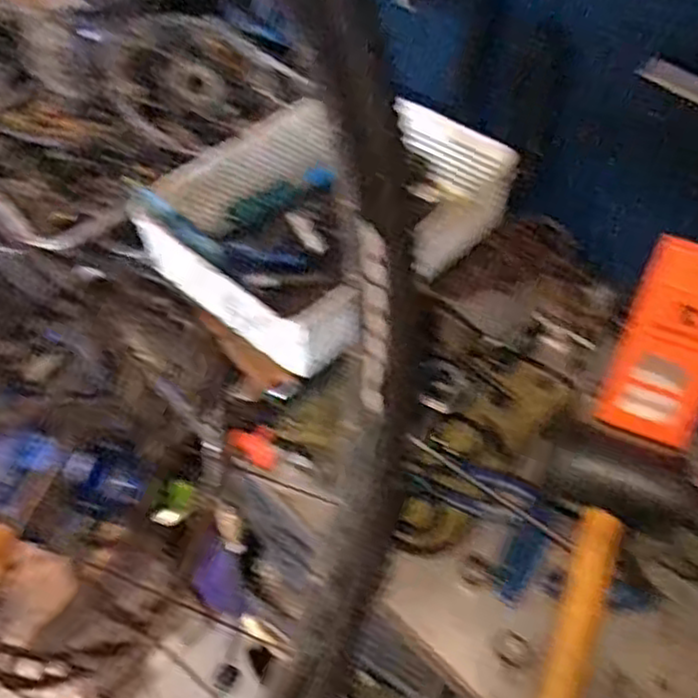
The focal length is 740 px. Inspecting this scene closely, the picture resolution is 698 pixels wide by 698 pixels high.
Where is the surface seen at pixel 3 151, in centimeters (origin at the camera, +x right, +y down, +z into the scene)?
(-39.3, -22.5, 84.5)

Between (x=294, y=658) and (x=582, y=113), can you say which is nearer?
(x=294, y=658)

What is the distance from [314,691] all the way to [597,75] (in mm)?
617

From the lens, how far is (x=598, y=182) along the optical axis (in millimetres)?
766

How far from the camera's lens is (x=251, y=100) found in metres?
0.91

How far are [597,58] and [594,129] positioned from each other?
6.7cm

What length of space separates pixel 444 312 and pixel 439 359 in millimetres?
57

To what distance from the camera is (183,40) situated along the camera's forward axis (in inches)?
36.23

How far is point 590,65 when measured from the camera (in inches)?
29.02

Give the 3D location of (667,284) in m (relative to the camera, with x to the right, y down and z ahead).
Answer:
(0.262, -0.053, 0.612)

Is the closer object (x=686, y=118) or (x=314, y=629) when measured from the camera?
(x=314, y=629)

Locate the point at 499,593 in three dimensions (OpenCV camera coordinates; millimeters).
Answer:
(121, 196, 597)

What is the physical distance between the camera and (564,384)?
72.2cm

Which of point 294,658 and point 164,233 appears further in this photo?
point 164,233

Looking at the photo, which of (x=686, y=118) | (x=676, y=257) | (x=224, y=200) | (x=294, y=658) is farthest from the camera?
(x=224, y=200)

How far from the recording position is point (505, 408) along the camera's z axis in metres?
0.71

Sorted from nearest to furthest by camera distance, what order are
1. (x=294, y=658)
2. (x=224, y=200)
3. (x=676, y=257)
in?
1. (x=294, y=658)
2. (x=676, y=257)
3. (x=224, y=200)

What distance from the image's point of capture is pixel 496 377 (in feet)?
2.40

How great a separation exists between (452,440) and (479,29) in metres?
0.41

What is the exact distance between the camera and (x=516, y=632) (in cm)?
57.8

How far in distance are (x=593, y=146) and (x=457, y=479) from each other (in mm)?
372

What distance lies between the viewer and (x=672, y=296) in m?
0.61

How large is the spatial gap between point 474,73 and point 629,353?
333 millimetres
